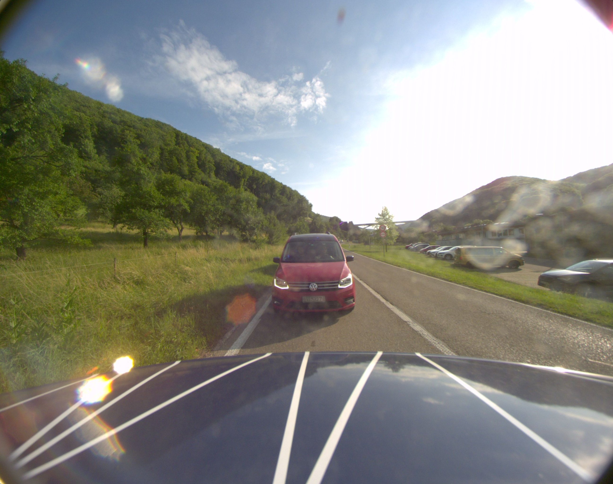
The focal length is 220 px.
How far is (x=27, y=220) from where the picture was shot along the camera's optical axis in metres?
8.89

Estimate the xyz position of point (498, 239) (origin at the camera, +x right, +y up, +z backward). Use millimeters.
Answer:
(39425, 1062, -44474)

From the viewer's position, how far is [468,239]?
189 feet

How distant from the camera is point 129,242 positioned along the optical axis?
19997mm

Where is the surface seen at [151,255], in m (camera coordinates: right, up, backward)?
(-11.09, -0.76, -15.27)

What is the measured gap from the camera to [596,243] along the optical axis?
19.1 meters

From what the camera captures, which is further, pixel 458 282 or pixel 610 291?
pixel 610 291

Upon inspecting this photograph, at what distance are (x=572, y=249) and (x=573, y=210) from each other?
178 inches

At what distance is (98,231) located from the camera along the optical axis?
25.9 meters

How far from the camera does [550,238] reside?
2519cm

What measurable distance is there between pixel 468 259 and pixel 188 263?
874 inches

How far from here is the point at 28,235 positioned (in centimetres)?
1091

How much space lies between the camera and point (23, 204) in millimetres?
8001

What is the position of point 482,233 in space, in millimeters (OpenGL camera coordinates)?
(40114, 2488, -49445)

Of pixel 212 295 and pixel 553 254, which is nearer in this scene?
pixel 212 295

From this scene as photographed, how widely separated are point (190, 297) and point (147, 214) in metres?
16.1

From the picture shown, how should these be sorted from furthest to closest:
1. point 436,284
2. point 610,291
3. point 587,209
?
1. point 587,209
2. point 610,291
3. point 436,284

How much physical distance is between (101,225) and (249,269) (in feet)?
131

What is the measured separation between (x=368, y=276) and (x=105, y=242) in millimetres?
22828

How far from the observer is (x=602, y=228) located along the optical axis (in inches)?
824

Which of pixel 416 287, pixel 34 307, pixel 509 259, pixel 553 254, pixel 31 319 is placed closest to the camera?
pixel 31 319

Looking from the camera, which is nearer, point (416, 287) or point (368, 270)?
point (416, 287)

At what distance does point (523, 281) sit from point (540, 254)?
2053 cm
